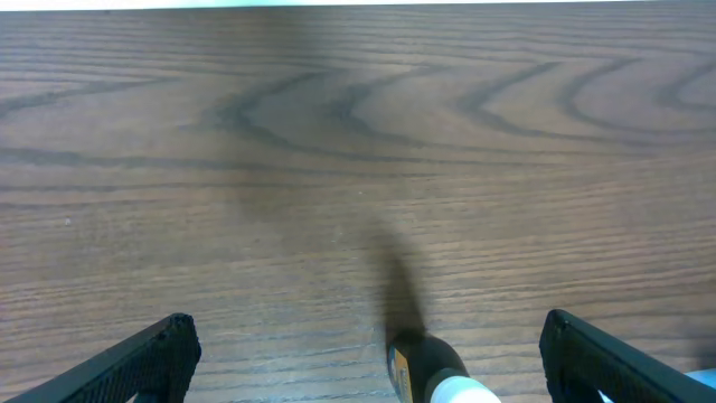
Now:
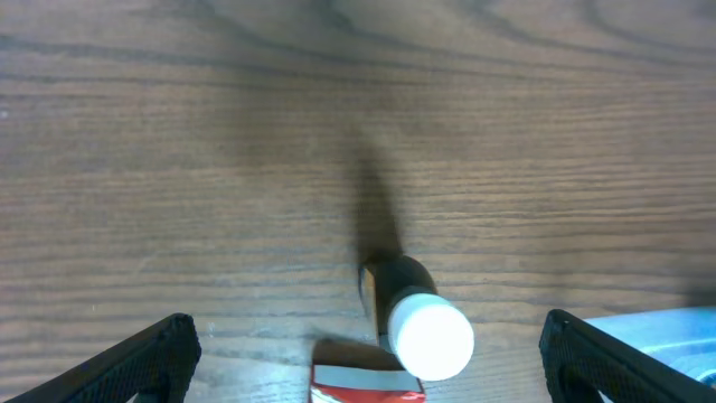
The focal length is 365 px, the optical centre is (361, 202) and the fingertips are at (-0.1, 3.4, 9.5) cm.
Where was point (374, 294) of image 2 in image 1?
[408, 376]
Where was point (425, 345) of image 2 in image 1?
out of view
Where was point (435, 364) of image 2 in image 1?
out of view
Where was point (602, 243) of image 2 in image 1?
[609, 310]
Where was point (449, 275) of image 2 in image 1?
[470, 350]
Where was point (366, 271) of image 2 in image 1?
[396, 351]
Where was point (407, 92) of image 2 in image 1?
[419, 182]
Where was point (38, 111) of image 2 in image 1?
[97, 217]
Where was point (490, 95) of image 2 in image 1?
[492, 181]
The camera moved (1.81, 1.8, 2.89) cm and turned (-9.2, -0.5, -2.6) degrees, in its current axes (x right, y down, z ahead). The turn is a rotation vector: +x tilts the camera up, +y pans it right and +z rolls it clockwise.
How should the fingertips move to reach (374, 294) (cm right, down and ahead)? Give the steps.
In image 1: (408, 376)
Lens distortion: small
With the camera's turn undone = (408, 376) rotated by (9.2, 0.5, 2.6) degrees = (402, 311)
Disparity in x = 402 - 374 = 28 px
Pixels from centre = 402 - 361 = 41 px
Depth = (focal length * move right - pixels from centre * move ahead) / disparity = (365 * 1.81 - 41 * 2.89) / 28 = (660.65 - 118.49) / 28 = 542.16 / 28 = 19.4 cm
Right of the camera = (x - centre x) * depth / focal length = (374 - 361) * 19.4 / 365 = 0.7 cm
Down from the camera = (y - centre y) * depth / focal length = (294 - 202) * 19.4 / 365 = 4.9 cm
From the fingertips = (right, down, depth) - fingertips = (0.7, 4.9, 19.4) - (-0.1, 3.4, 9.5) = (0.8, 1.5, 9.9) cm
Between the fingers? no
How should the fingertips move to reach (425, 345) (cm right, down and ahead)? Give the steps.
In image 1: out of view, so can't triangulate
Depth: about 13.7 cm
Right of the camera = (x - centre x) * depth / focal length = (425 - 361) * 13.7 / 365 = 2.4 cm
Down from the camera = (y - centre y) * depth / focal length = (345 - 202) * 13.7 / 365 = 5.4 cm
From the fingertips = (right, down, depth) - fingertips = (2.4, 5.4, 13.7) - (-0.1, 3.4, 9.5) = (2.5, 2.0, 4.2) cm
Between the fingers? no
